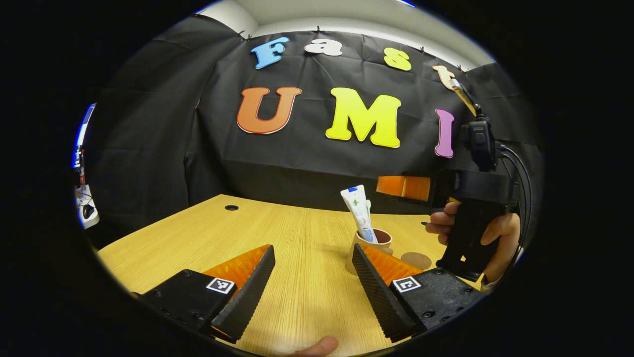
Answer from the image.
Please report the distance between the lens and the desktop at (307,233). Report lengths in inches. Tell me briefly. Close to 15.6in.
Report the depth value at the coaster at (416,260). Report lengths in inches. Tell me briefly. 10.7in from the camera.
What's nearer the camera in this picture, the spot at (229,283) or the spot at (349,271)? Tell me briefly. Closer: the spot at (229,283)
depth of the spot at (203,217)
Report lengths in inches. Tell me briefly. 14.6in or so.
